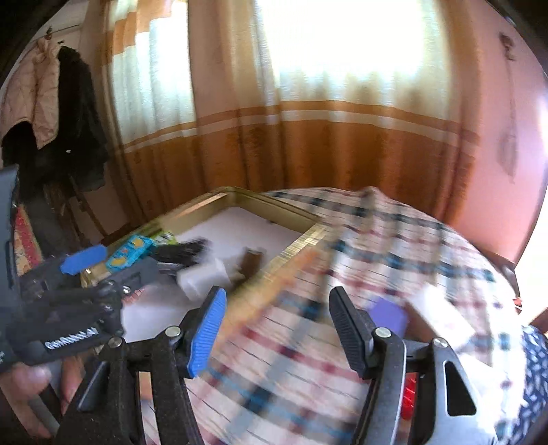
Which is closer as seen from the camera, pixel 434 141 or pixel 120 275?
pixel 120 275

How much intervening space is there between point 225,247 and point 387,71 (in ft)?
1.929

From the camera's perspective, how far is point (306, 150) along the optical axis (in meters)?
0.640

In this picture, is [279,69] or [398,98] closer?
[398,98]

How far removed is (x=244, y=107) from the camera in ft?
2.106

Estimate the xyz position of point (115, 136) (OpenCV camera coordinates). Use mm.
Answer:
(-1123, -693, 1024)

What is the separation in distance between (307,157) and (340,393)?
2.133ft

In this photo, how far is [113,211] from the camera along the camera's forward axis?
1.394 meters

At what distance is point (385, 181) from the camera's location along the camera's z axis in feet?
1.809

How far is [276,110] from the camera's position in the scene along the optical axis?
0.588 metres

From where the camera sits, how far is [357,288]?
0.224m

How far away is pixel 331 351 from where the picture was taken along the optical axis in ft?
0.548

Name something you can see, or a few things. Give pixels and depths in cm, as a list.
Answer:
- purple block [389, 313]: 17.0 cm
- checked tablecloth [394, 246]: 26.9 cm

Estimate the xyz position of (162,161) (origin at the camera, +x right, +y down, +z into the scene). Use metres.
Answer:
(-0.614, -0.400, 0.962)

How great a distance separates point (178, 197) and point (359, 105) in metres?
0.973

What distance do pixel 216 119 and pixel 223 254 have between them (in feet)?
1.884

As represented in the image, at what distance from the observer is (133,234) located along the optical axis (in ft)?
0.805
